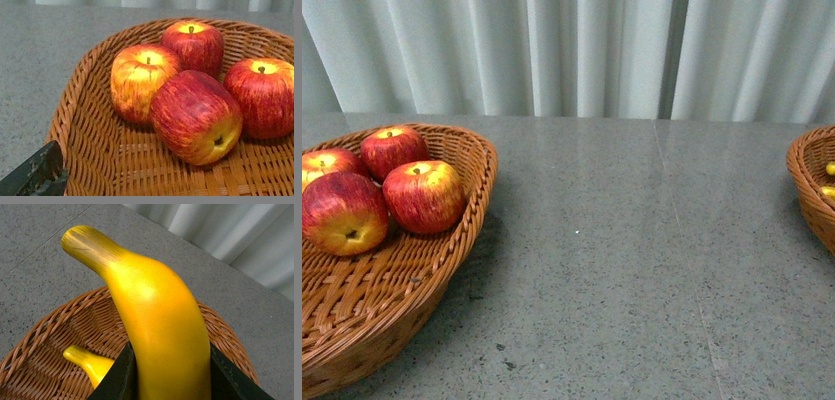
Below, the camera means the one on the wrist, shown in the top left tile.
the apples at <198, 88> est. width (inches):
3
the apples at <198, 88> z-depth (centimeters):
27
